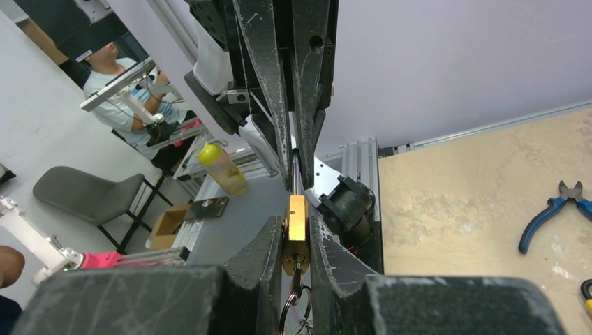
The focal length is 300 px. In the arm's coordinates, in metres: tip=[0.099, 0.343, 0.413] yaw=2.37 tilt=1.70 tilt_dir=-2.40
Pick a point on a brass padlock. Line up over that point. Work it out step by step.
Brass padlock: at (297, 216)
Spot straight below the gripper: below the picture
Offset right in the picture ≈ 0.007 m
Offset up in the picture ≈ -0.010 m (as if seen from straight overhead; perspective puts the point's pixel above the landing spot)
Picture right, in the arm's axes = (cos(yaw), sin(yaw)) = (cos(2.37), sin(2.37)) = (-0.717, 0.697)
Picture up, in the arm's axes = (-sin(yaw), cos(yaw)) = (-0.697, -0.717)
Move = offset right × picture right + offset up × picture up = 0.007 × (-0.717, 0.697) + (-0.010) × (-0.697, -0.717) = (0.002, 0.012) m
New position = tip + move = (0.099, 0.343) + (0.002, 0.012) = (0.101, 0.355) m
Length of the move = √(0.002² + 0.012²) = 0.012 m
Lined up to begin with (within 0.02 m)? 0.012 < 0.02, so yes
